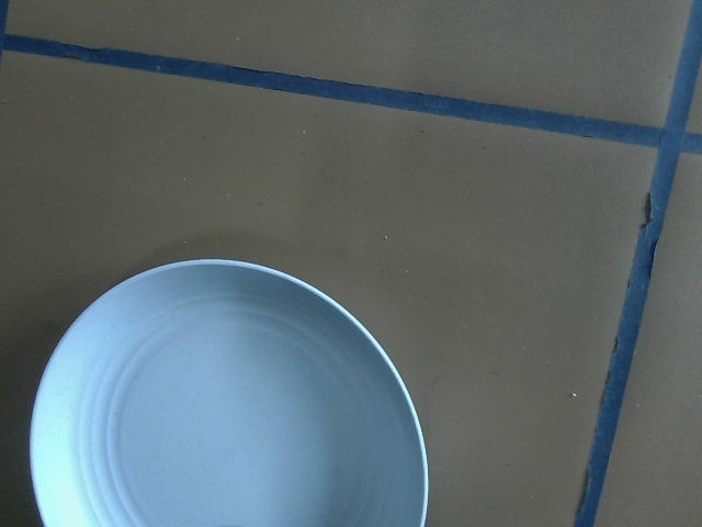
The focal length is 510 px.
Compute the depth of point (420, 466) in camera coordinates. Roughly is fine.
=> Looks like 27 centimeters.
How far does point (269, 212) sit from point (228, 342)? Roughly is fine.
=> I get 8 centimeters.
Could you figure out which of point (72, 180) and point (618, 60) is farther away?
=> Point (72, 180) is more distant.
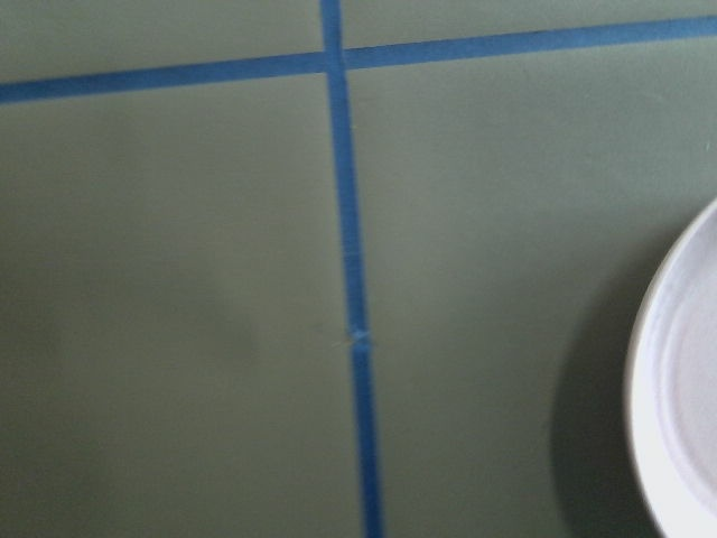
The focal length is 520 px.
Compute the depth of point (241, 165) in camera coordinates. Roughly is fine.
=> Looks like 25 centimeters.
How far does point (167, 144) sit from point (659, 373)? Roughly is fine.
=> I get 26 centimeters.
